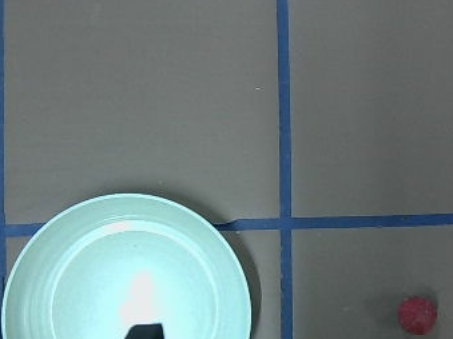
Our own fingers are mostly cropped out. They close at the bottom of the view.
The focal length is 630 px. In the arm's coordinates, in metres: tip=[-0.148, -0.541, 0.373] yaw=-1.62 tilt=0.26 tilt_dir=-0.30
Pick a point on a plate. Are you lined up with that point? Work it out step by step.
Plate: at (119, 262)
Going straight down, the gripper lands at: (304, 251)
Gap right in the image ≈ -0.152 m
Gap up in the image ≈ -0.006 m
Image right, in the arm's axes = (cos(yaw), sin(yaw)) = (cos(-1.62), sin(-1.62)) = (-0.049, -0.999)
Image up, in the arm's axes = (-sin(yaw), cos(yaw)) = (0.999, -0.049)
Move = gap right · image right + gap up · image up = -0.152 · (-0.049, -0.999) + (-0.006) · (0.999, -0.049) = (0.001, 0.152) m
New position = tip + move = (-0.148, -0.541) + (0.001, 0.152) = (-0.147, -0.389) m
Length of the move = √(0.001² + 0.152²) = 0.152 m
Lined up (within 0.02 m)? 0.152 ≥ 0.02, so no
